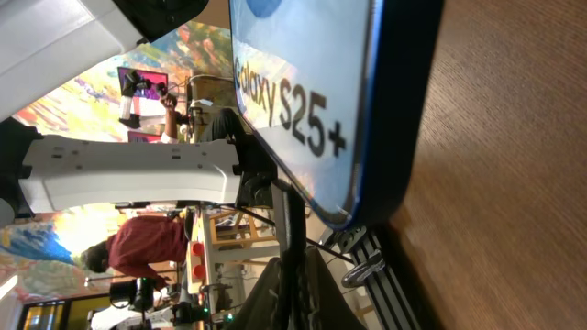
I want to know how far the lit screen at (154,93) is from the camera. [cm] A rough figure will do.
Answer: Somewhere near 211 cm.
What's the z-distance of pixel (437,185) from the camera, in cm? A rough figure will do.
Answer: Roughly 29 cm.
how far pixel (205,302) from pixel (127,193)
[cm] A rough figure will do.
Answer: Around 108 cm, point to point.
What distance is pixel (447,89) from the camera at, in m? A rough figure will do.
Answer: Its depth is about 0.28 m.
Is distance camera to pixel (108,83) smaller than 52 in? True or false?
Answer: False.
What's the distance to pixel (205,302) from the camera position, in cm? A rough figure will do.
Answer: That's 122 cm.
